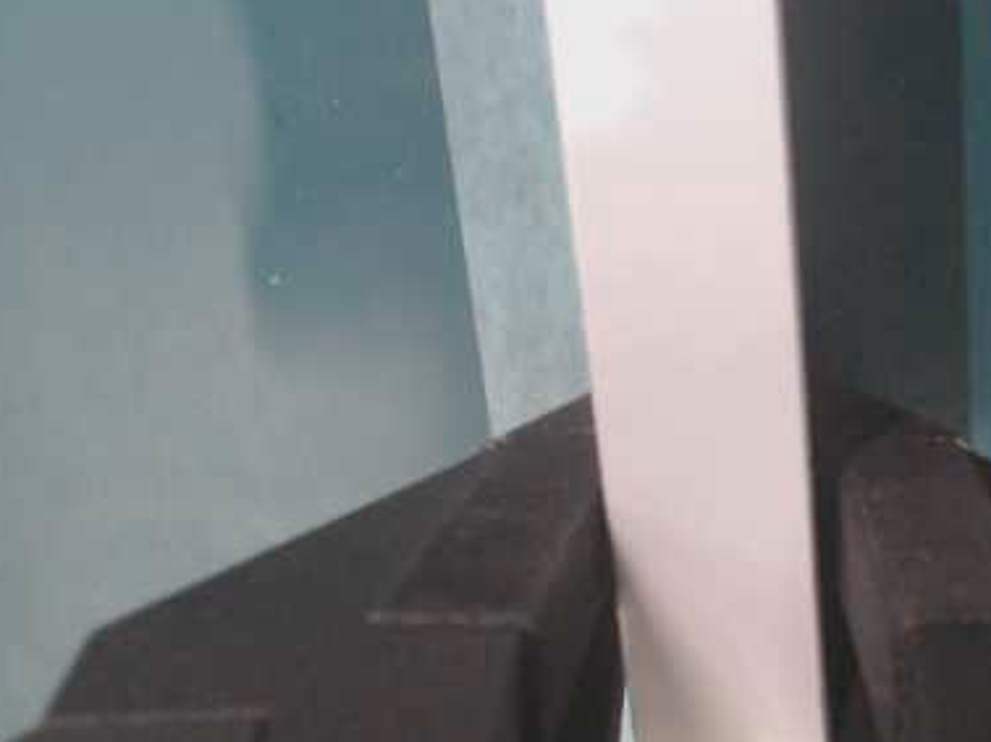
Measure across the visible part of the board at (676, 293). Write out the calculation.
Physical size ≈ 1.5 cm
Edge pixels: (581, 300), (798, 285)
Size in pixels = √((798 - 581)² + (300 - 285)²) = 218 px
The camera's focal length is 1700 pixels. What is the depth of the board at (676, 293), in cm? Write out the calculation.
Depth = focal length · physical size / size in pixels = 1700 · 1.5 / 218 = 11.7 cm
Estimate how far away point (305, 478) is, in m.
0.18
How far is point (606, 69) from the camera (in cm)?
10.9
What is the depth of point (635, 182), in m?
0.11
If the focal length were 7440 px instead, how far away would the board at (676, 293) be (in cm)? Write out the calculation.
Depth = focal length · physical size / size in pixels = 7440 · 1.5 / 218 = 51.2 cm
